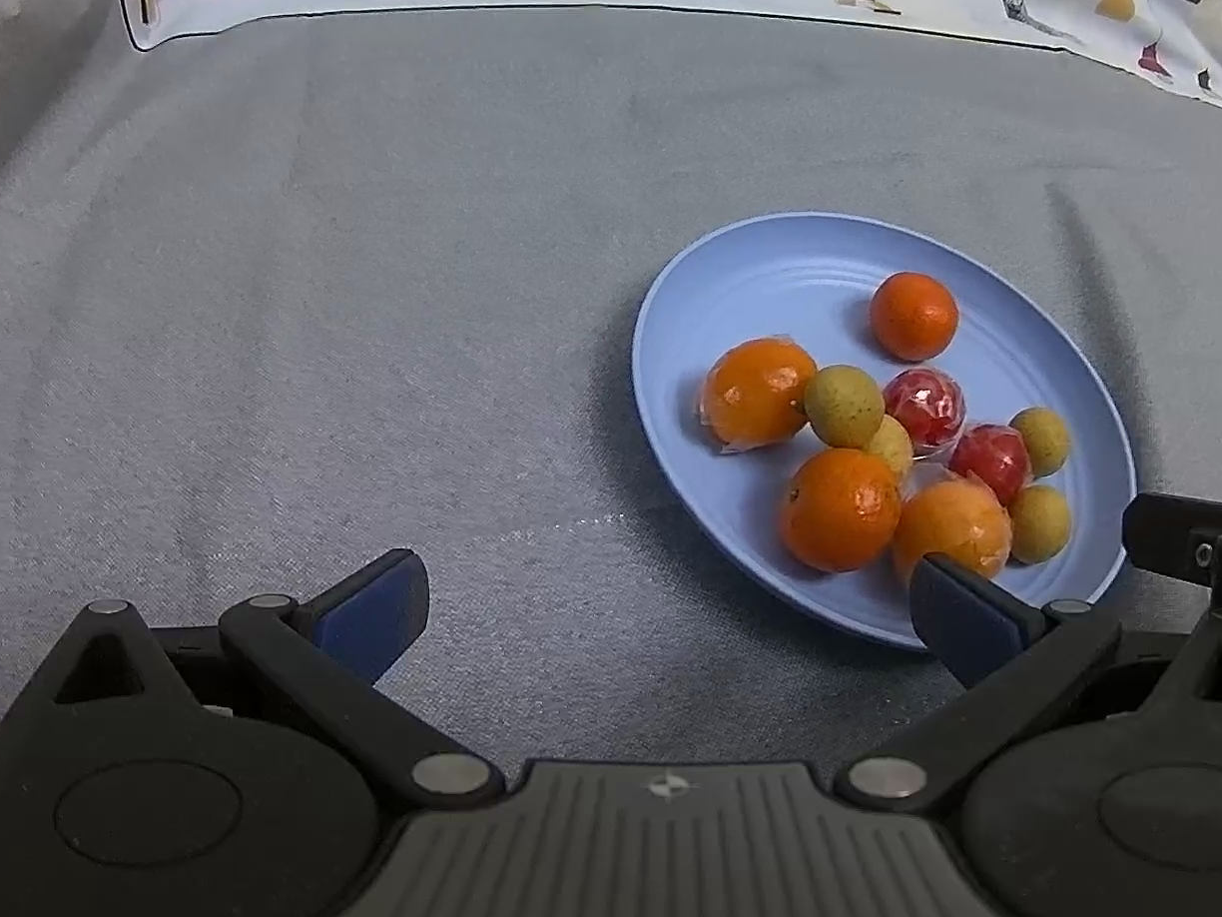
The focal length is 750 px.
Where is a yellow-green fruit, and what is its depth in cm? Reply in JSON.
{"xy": [843, 403], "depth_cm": 22.5}
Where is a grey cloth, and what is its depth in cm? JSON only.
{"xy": [249, 309], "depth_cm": 25.2}
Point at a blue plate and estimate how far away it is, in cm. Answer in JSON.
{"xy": [804, 277], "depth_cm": 31.4}
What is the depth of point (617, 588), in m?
0.213
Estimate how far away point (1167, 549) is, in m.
0.144
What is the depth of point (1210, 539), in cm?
12.8
